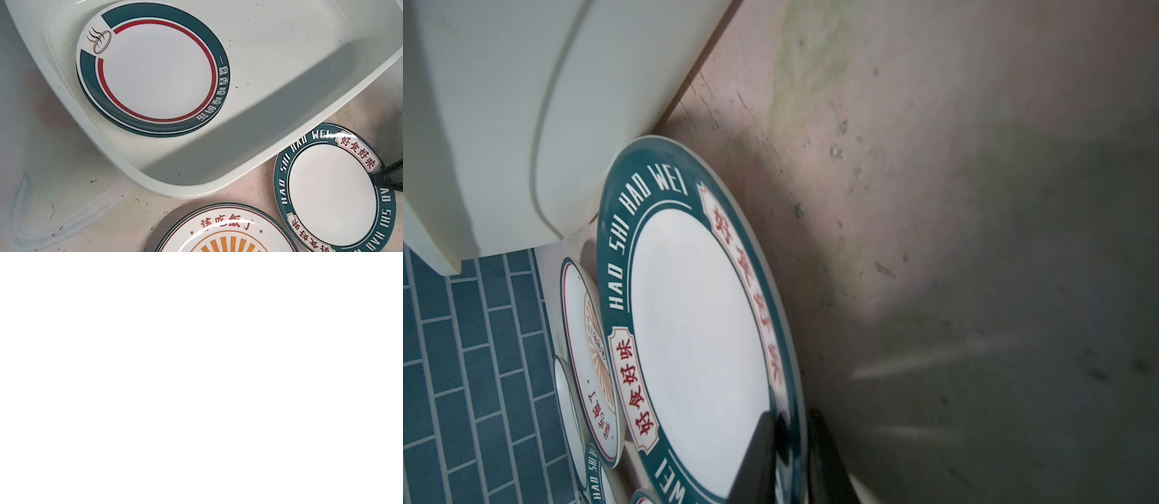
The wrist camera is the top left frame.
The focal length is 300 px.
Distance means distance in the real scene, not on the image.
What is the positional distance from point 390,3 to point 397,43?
0.06 metres

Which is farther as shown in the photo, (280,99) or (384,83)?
(384,83)

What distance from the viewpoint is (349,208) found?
379 mm

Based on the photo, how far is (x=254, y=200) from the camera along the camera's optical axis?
0.37m

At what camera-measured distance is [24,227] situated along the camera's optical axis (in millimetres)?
323

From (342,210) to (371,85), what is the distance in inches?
8.52

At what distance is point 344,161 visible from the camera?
40.2cm

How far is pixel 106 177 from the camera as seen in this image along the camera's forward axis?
353mm

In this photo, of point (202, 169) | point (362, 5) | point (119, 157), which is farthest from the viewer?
point (362, 5)

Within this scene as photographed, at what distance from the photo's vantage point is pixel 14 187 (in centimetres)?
33.7

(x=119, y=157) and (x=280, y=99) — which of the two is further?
(x=280, y=99)

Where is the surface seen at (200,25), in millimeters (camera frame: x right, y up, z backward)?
(2, 120, -415)

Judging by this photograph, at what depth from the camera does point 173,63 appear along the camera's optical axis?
400 mm

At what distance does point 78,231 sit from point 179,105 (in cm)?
16.5

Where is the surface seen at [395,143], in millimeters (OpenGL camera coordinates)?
(304, -26, -436)

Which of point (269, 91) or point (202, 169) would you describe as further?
point (269, 91)

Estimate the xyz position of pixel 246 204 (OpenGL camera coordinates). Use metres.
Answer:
(0.054, -0.087, -0.346)

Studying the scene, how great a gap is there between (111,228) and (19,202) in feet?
0.30

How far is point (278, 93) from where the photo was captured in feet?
1.41

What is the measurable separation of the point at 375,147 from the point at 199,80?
278 mm

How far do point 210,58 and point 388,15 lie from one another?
27.8 centimetres

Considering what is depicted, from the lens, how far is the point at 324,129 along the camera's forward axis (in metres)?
0.41

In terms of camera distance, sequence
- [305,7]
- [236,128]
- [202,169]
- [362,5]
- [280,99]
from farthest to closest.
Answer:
[305,7], [362,5], [280,99], [236,128], [202,169]
